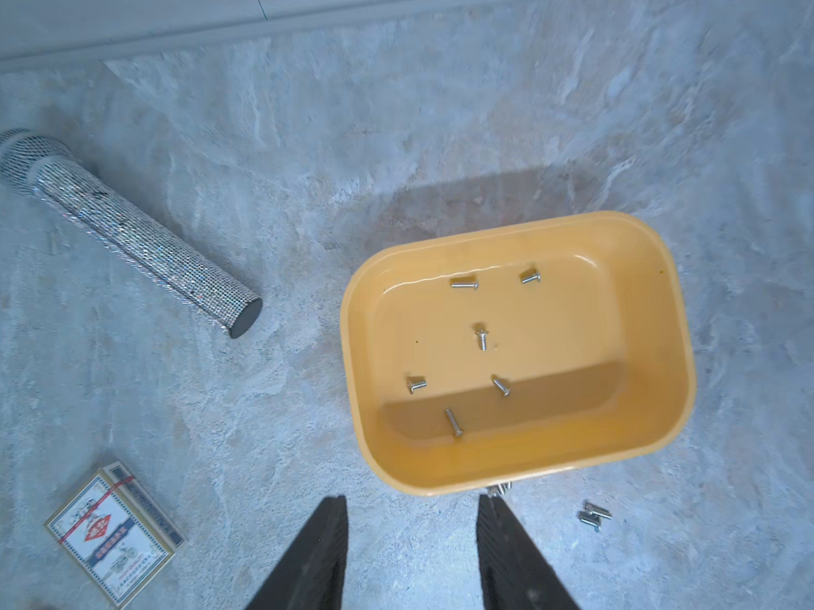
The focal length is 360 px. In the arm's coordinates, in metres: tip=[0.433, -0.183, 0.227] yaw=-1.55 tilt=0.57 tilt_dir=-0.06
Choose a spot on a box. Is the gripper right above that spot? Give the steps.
Box: at (110, 526)
Where the gripper would land: (406, 390)
Offset right in the image ≈ -0.228 m
Offset up in the image ≈ -0.092 m
Image right, in the arm's axes = (cos(yaw), sin(yaw)) = (cos(-1.55), sin(-1.55)) = (0.021, -1.000)
Image up, in the arm's axes = (-sin(yaw), cos(yaw)) = (1.000, 0.021)
Move = offset right × image right + offset up × image up = -0.228 × (0.021, -1.000) + (-0.092) × (1.000, 0.021) = (-0.097, 0.226) m
Target = tip + move = (0.433, -0.183) + (-0.097, 0.226) = (0.336, 0.043) m
Length of the move = √((-0.097)² + 0.226²) = 0.246 m
Lined up (within 0.02 m)? 0.246 ≥ 0.02, so no
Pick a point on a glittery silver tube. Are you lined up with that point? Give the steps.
Glittery silver tube: at (35, 164)
Where the gripper would land: (406, 390)
Offset right in the image ≈ -0.275 m
Offset up in the image ≈ 0.164 m
Image right, in the arm's axes = (cos(yaw), sin(yaw)) = (cos(-1.55), sin(-1.55)) = (0.021, -1.000)
Image up, in the arm's axes = (-sin(yaw), cos(yaw)) = (1.000, 0.021)
Move = offset right × image right + offset up × image up = -0.275 × (0.021, -1.000) + 0.164 × (1.000, 0.021) = (0.158, 0.278) m
Target = tip + move = (0.433, -0.183) + (0.158, 0.278) = (0.591, 0.095) m
Length of the move = √(0.158² + 0.278²) = 0.320 m
Lined up (within 0.02 m)? 0.320 ≥ 0.02, so no
